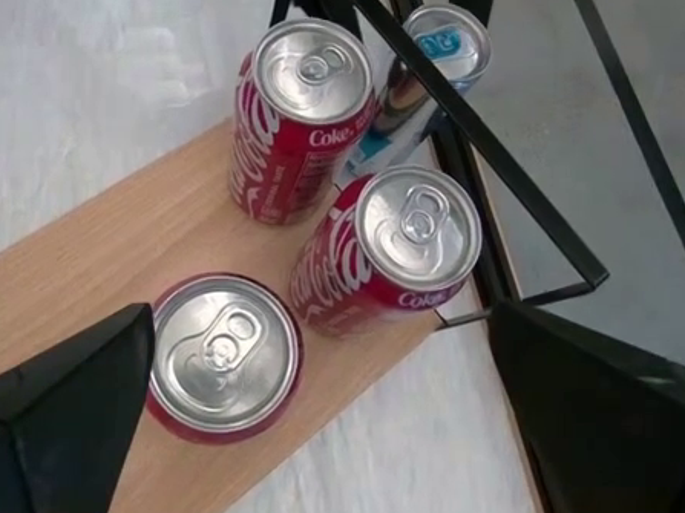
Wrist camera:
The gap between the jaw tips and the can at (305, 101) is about 5 in.
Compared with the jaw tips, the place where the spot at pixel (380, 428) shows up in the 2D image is lower.
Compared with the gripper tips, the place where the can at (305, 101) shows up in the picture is higher.
